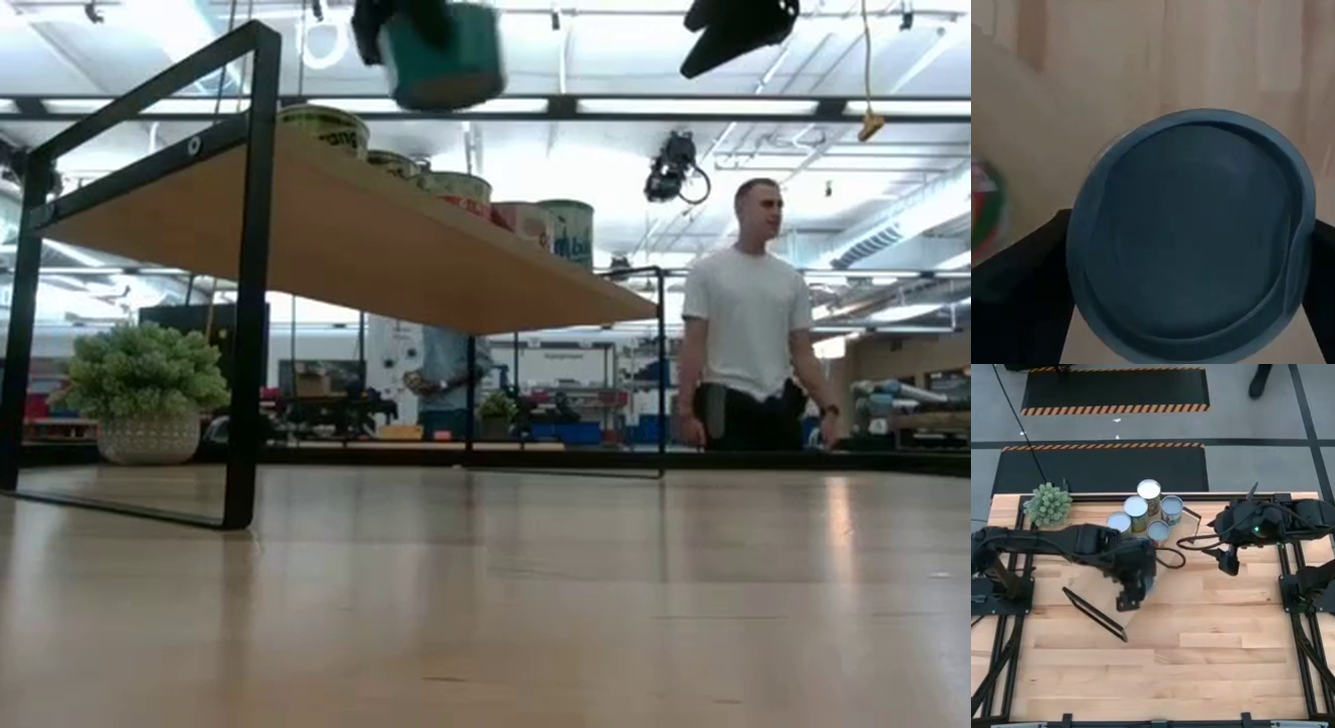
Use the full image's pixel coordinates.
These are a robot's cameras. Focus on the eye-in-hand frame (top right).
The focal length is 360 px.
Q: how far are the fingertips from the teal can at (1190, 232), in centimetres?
1.7

